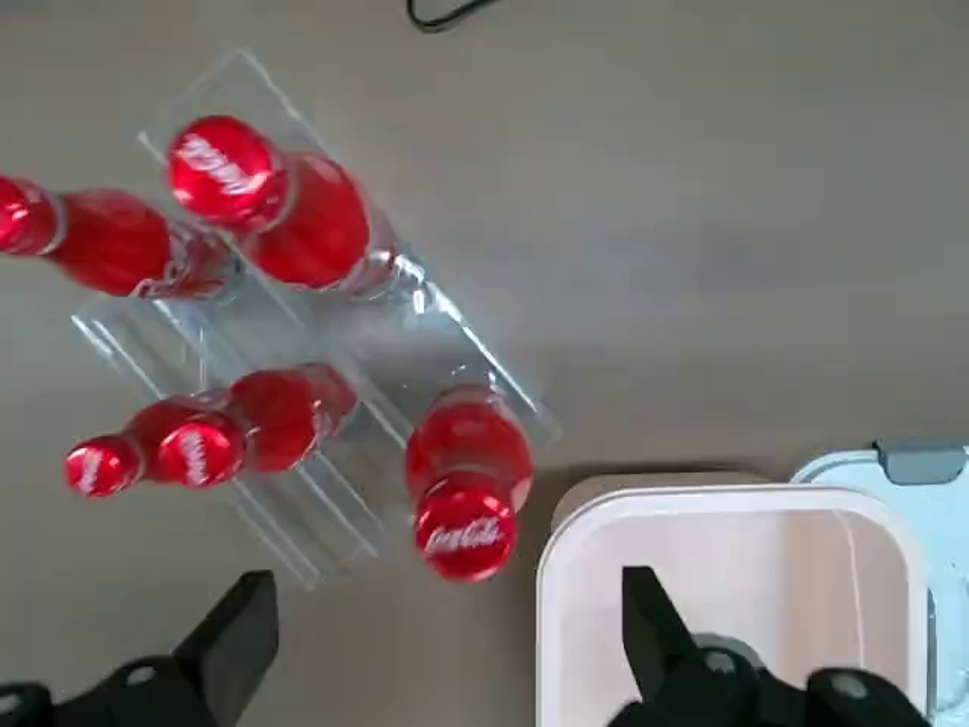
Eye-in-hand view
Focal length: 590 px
The slim red Coca-Cola bottle at pixel (x=102, y=465) lies to the gripper's left.
Measured along the approach axis, the fingertips are short of the slim red Coca-Cola bottle at pixel (x=102, y=465) by 12.1 cm.
